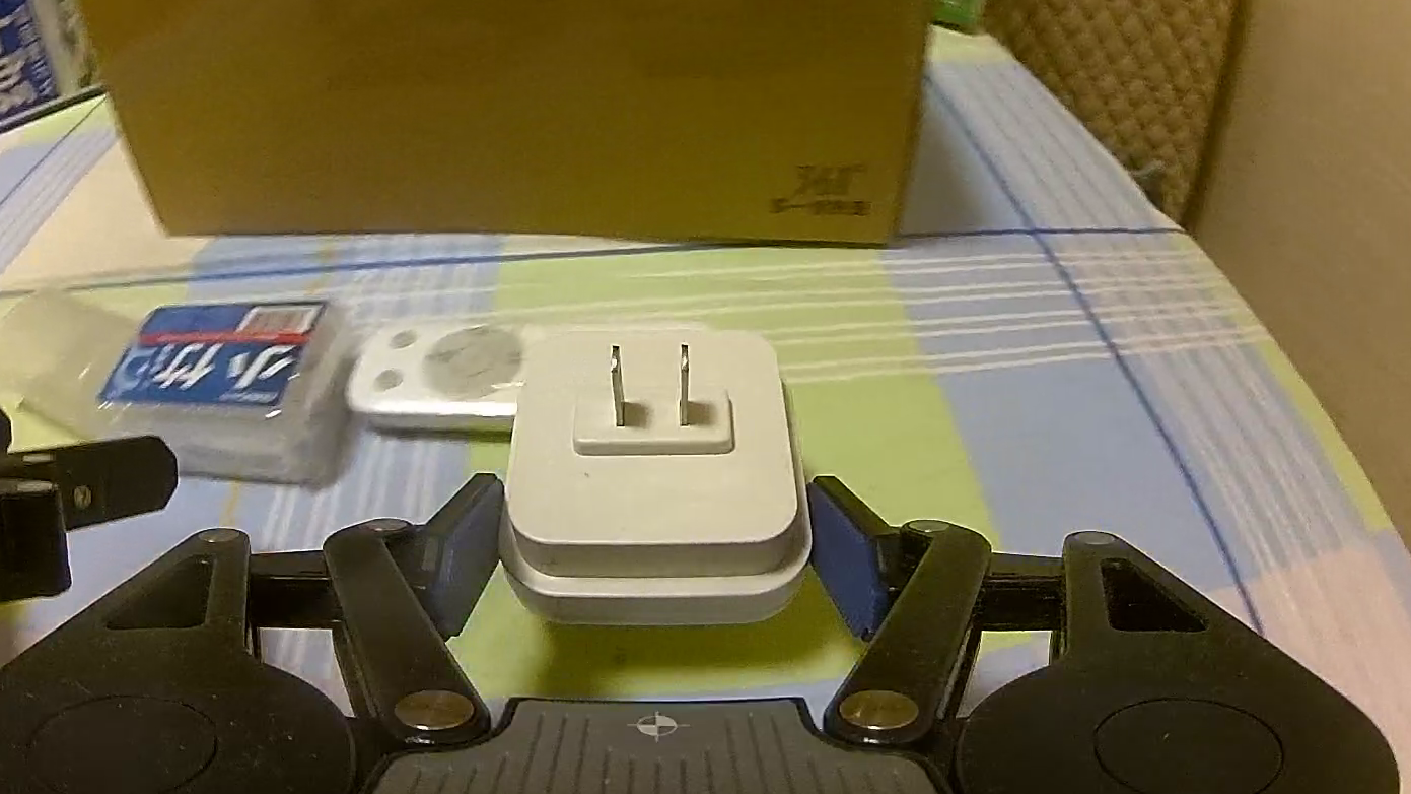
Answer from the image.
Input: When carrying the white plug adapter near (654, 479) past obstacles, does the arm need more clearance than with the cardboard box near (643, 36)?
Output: No.
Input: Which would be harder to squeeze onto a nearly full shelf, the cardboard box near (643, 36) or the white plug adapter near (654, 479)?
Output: The cardboard box.
